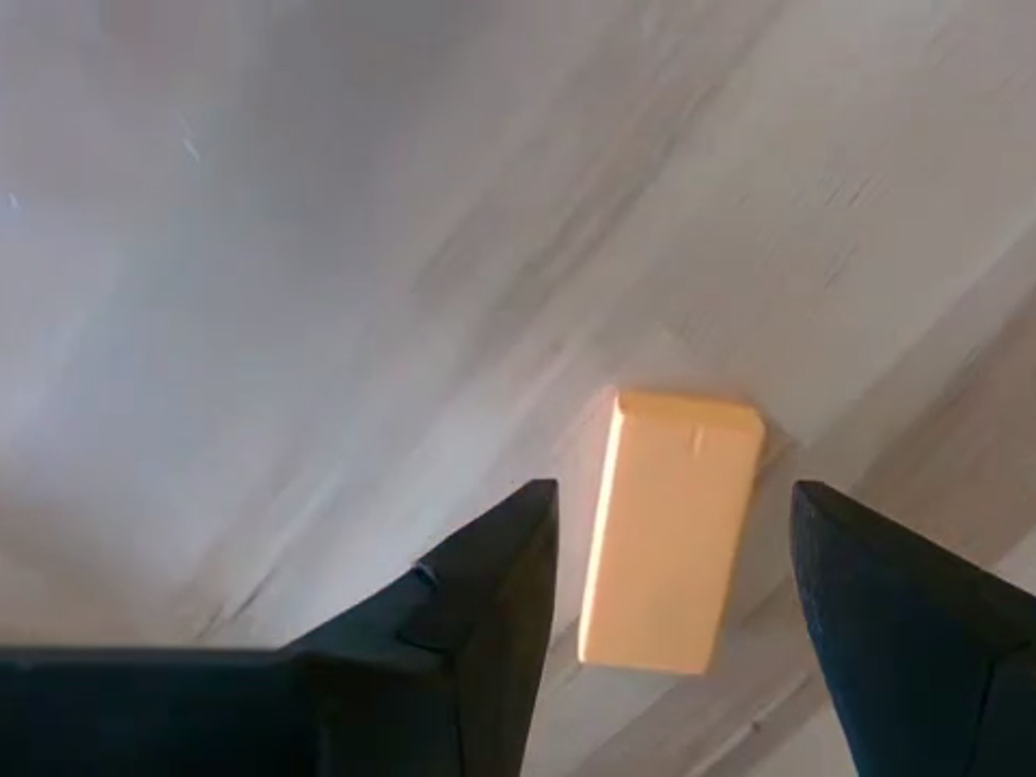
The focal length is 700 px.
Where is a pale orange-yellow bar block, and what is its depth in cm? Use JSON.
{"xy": [683, 439], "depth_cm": 13.8}
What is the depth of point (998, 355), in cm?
14.8
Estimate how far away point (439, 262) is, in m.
0.138
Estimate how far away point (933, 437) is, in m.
0.154
